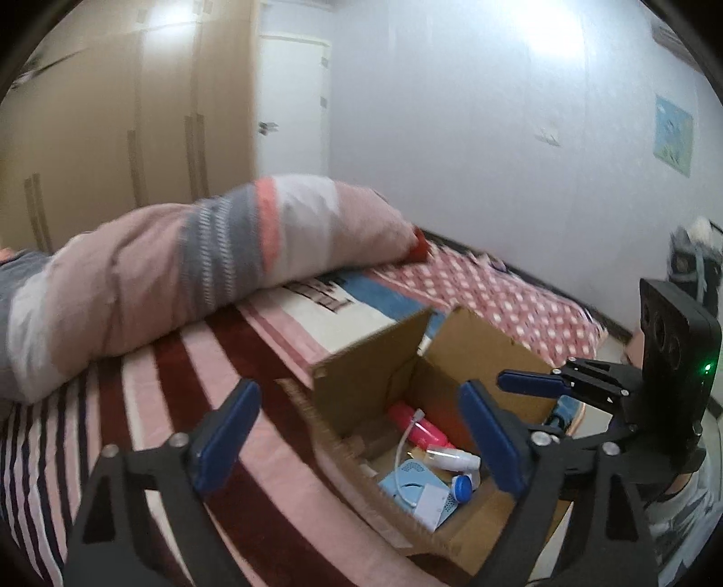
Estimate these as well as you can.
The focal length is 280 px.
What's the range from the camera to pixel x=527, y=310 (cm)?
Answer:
The camera is 52.5cm from pixel x=527, y=310.
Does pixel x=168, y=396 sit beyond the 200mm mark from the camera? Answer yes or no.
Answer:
yes
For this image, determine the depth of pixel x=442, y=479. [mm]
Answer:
Its depth is about 251mm.
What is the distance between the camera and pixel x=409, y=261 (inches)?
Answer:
Maybe 27.4in.
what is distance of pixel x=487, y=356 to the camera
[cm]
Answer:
Pixel x=487, y=356 sits about 24.7cm away.
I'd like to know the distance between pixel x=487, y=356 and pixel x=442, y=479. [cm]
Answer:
Around 14.5cm.
